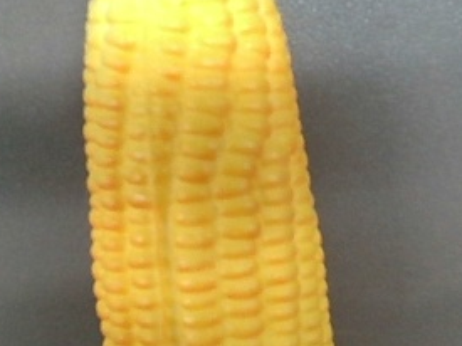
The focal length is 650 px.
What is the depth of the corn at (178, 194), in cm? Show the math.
True size ≈ 4.3 cm
Endpoints: (91, 203), (308, 181)
Apparent size = √((308 − 91)² + (203 − 181)²) = 218 px
Depth = focal length × true size ÷ apparent size = 650 × 4.3 ÷ 218 = 12.8 cm
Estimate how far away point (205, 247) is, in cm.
12.4
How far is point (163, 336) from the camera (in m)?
0.126
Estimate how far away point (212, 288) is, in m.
0.124
